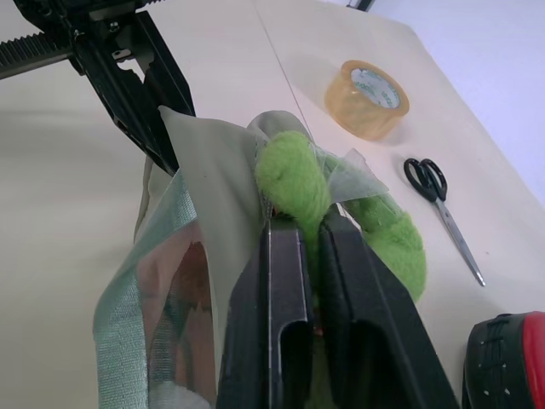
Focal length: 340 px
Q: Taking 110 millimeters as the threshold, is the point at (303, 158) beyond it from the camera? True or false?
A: false
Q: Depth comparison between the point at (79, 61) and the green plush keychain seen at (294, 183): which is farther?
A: the point at (79, 61)
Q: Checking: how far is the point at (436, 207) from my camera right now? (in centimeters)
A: 42.3 centimeters
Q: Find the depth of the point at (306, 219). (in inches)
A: 3.3 inches
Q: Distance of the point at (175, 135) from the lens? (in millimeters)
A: 126 millimeters
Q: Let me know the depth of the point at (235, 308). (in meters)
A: 0.062 meters
